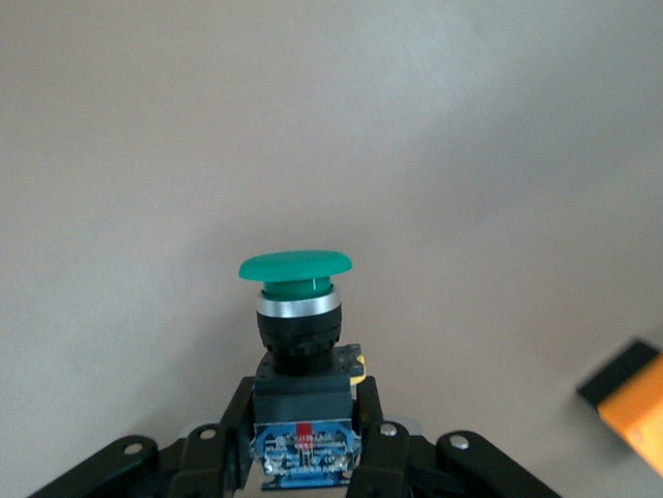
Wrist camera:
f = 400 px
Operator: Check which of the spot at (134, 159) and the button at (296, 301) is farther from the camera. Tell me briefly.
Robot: My answer is the spot at (134, 159).
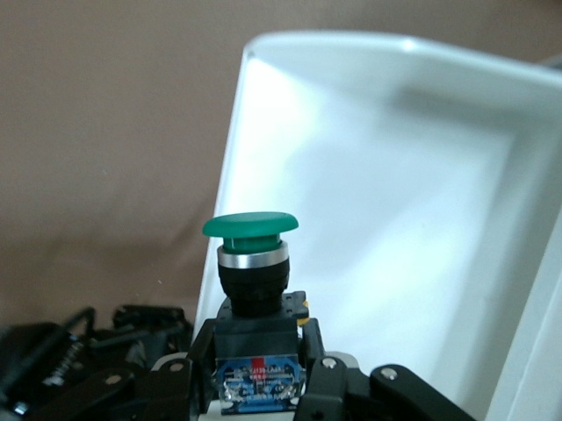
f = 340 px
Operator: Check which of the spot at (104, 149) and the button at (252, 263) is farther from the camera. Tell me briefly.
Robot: My answer is the spot at (104, 149).
